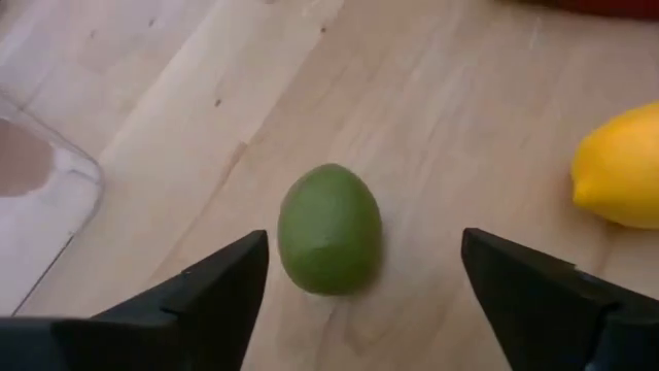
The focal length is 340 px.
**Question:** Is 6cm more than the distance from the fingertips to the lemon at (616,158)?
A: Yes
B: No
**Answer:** B: No

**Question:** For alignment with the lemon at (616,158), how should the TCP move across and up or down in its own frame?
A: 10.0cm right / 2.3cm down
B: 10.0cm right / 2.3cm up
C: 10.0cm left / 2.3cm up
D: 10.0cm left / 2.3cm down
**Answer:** B: 10.0cm right / 2.3cm up

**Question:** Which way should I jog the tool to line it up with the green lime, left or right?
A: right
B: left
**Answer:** B: left

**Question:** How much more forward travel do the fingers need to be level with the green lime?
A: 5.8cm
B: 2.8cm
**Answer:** B: 2.8cm

